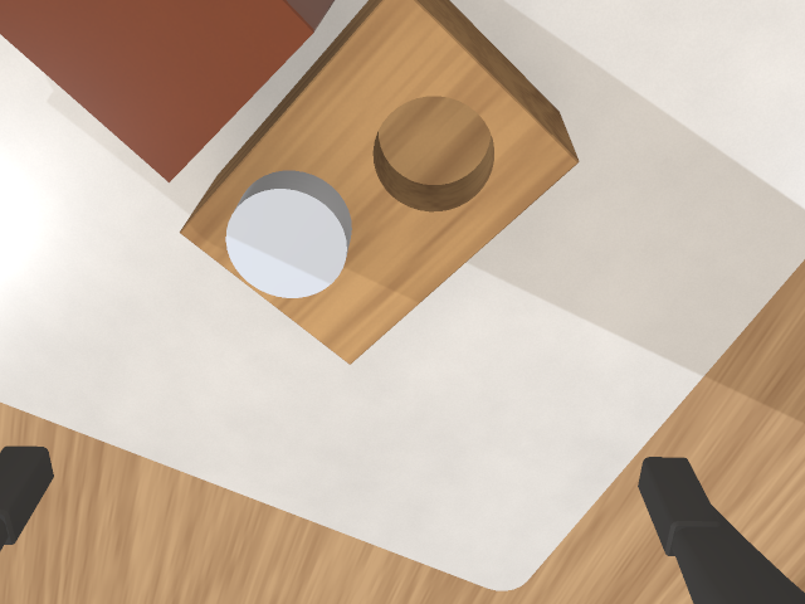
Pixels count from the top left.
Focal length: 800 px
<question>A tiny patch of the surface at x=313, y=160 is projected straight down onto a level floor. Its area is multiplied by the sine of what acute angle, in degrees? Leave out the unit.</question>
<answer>90</answer>
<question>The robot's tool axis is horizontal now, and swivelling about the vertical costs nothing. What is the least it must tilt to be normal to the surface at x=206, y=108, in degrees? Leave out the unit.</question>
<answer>90</answer>
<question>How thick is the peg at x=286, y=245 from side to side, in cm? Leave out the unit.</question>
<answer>4</answer>
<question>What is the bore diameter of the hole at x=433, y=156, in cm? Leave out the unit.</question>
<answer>4</answer>
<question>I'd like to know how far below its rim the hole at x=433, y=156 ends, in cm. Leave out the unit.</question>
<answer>2</answer>
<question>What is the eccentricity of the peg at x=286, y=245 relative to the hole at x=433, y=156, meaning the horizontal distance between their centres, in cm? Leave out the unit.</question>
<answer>5</answer>
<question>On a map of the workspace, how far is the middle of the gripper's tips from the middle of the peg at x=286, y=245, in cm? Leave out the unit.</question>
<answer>3</answer>
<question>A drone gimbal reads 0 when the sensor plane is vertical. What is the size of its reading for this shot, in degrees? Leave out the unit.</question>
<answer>59</answer>
